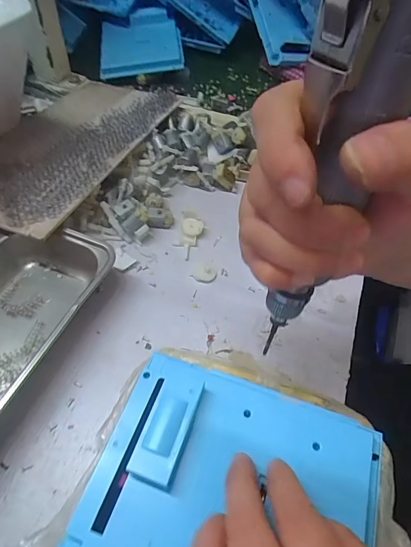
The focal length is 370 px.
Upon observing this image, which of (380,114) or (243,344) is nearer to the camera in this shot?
(380,114)

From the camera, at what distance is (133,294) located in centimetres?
35.1

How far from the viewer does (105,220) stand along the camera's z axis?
389 millimetres

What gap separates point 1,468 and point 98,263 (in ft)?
0.55

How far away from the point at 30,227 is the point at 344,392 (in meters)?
0.30

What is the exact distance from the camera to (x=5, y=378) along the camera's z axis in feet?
0.96

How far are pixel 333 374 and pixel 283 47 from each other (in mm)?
514

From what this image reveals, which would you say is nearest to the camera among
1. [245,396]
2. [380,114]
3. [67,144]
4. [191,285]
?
[380,114]

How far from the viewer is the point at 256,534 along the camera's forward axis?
159 millimetres

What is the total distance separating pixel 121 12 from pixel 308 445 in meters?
0.68

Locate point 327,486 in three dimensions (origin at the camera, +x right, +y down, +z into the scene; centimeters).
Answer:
(6.9, 12.1, 21.1)

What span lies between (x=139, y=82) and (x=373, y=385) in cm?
52.7

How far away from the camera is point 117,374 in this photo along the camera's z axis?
1.001 feet

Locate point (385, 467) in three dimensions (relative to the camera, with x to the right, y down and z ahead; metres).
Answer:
(0.118, 0.127, 0.243)

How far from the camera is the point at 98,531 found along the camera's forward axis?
0.644 ft

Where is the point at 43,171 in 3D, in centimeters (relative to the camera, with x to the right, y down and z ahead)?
(-16.2, -10.2, 37.1)

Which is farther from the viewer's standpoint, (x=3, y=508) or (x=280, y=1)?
(x=280, y=1)

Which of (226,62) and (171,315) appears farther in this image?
(226,62)

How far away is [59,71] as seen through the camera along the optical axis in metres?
0.53

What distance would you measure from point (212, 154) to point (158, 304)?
21.7cm

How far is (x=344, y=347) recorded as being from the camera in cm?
32.5

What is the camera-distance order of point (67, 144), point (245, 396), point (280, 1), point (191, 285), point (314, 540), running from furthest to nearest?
point (280, 1) > point (67, 144) > point (191, 285) > point (245, 396) > point (314, 540)

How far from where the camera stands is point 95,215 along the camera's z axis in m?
0.39
